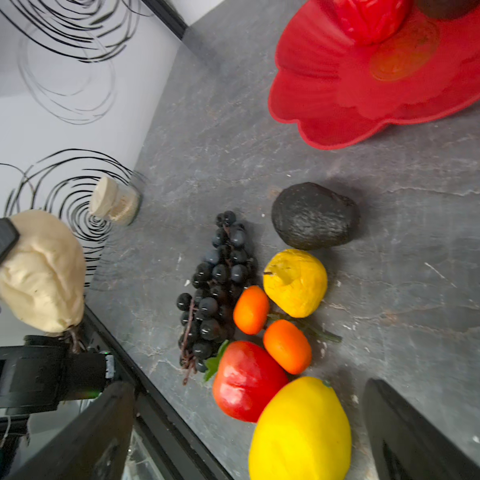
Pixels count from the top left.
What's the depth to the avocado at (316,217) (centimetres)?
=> approx. 21.7 centimetres
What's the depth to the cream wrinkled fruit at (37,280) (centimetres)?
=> approx. 18.4 centimetres
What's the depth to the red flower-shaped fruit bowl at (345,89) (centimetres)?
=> approx. 29.7 centimetres
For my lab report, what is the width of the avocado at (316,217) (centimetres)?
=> approx. 7.2 centimetres
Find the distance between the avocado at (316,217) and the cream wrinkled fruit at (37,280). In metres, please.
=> approx. 0.206 metres
